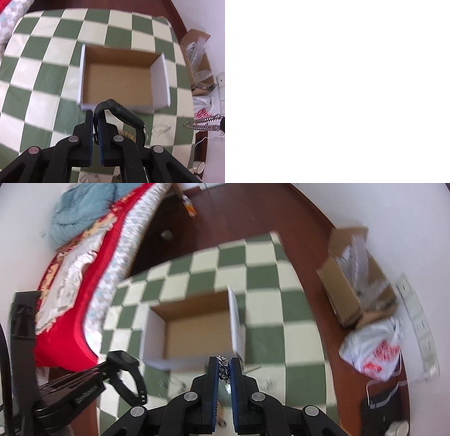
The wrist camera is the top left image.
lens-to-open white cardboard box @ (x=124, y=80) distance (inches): 12.4
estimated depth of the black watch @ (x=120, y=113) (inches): 4.4
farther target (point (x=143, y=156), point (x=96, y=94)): point (x=96, y=94)
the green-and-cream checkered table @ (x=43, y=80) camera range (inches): 11.0
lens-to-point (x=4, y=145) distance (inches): 8.5
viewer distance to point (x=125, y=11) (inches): 38.9
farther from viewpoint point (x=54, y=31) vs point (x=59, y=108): point (x=54, y=31)
